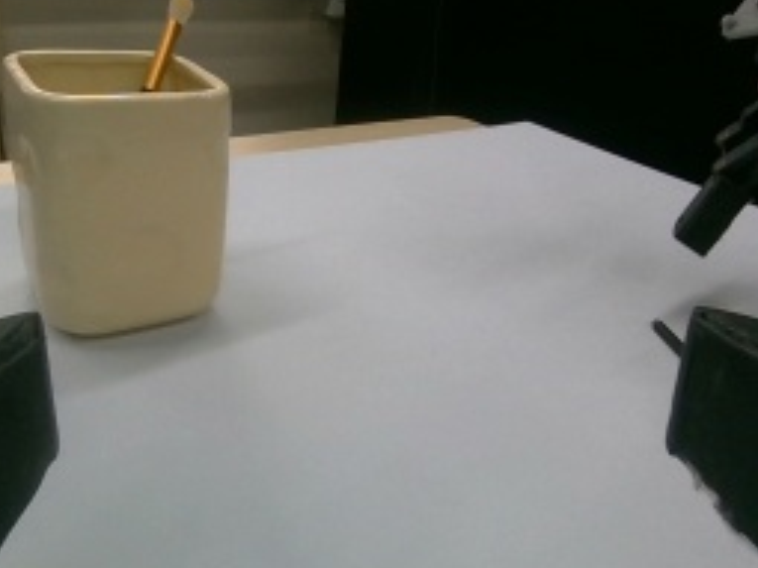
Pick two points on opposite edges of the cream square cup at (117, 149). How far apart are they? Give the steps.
True size ~ 13.3 cm
Endpoints: (117, 52), (117, 331)
Apparent size = 331 - 52 = 279 px
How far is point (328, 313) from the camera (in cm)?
33.3
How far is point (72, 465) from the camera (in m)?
0.23
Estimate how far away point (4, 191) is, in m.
0.42
